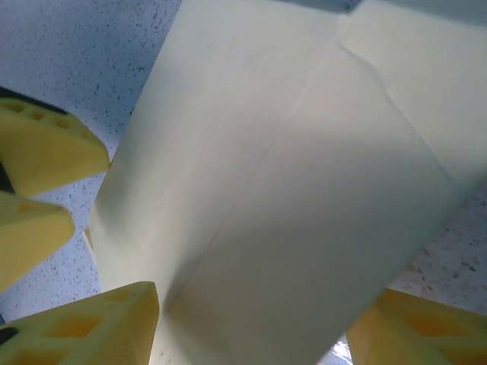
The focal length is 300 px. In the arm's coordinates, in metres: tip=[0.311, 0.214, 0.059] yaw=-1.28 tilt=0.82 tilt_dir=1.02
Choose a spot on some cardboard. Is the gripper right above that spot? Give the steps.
Cardboard: pixel (304, 198)
Going straight down, the gripper lands at: (249, 296)
Offset right in the picture ≈ 0.023 m
Offset up in the picture ≈ 0.029 m
Picture right, in the arm's axes = (cos(yaw), sin(yaw)) = (cos(-1.28), sin(-1.28)) = (0.287, -0.958)
Picture up, in the arm's axes = (-sin(yaw), cos(yaw)) = (0.958, 0.287)
Move = offset right * picture right + offset up * picture up = 0.023 * (0.287, -0.958) + 0.029 * (0.958, 0.287) = (0.034, -0.014) m
Goal = tip + move = (0.311, 0.214) + (0.034, -0.014) = (0.345, 0.200) m
Length of the move = sqrt(0.034^2 + (-0.014)^2) = 0.037 m
Lined up (within 0.02 m)? 0.037 >= 0.02, so no
